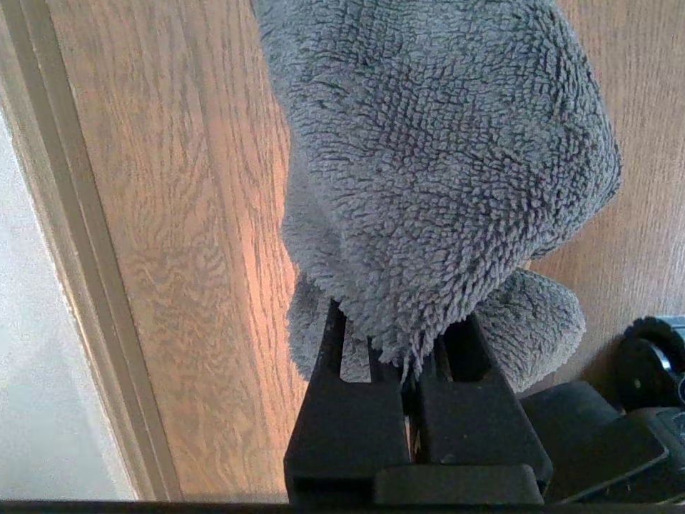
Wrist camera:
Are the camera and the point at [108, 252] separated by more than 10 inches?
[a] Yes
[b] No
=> [a] Yes
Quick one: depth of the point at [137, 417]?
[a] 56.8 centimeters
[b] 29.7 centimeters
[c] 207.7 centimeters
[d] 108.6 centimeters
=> [a] 56.8 centimeters
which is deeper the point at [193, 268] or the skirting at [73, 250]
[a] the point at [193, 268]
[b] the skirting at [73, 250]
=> [a] the point at [193, 268]
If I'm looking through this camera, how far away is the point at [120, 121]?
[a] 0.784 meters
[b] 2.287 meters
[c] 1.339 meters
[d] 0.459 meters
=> [d] 0.459 meters
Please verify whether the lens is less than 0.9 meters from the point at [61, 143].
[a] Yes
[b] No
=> [a] Yes
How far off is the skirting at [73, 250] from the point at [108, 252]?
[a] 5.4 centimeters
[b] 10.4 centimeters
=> [a] 5.4 centimeters
